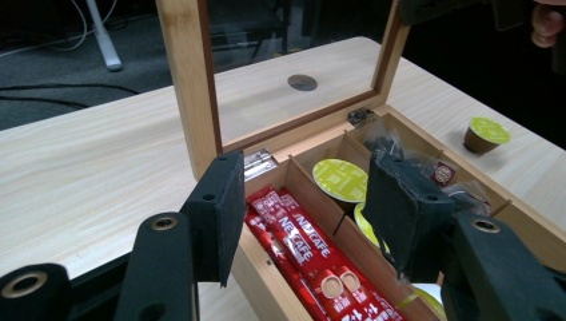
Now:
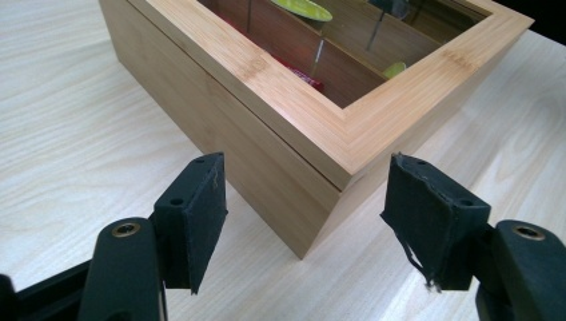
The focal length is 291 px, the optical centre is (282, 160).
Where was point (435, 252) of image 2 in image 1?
on the gripper
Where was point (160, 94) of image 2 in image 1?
[251, 298]
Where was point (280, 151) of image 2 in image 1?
out of view
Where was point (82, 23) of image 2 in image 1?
[175, 182]
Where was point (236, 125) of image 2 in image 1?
out of view
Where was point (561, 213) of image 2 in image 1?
out of view
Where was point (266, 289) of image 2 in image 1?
out of view
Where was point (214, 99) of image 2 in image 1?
out of view
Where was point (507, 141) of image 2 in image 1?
out of view
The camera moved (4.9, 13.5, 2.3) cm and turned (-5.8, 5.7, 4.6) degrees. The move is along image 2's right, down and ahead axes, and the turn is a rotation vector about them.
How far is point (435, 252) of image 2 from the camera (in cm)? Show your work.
Match in image 1: it moves with the camera, so can't triangulate
Estimated depth ≈ 7.4 cm
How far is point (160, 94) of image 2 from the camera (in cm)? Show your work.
Match in image 1: (251, 298)
Lens distortion: small
Without the rotation = (251, 298) rotated by (5.8, -5.7, -4.6) degrees = (233, 268)
Disparity in y = 268 - 94 = 174 px
Pixels from centre = 268 - 160 = 108 px
Depth = (focal length * move down - pixels from centre * move ahead) / disparity = (291 * 13.5 - 108 * 2.3) / 174 = (3928.5 - 248.4) / 174 = 3680.1 / 174 = 21.1 cm
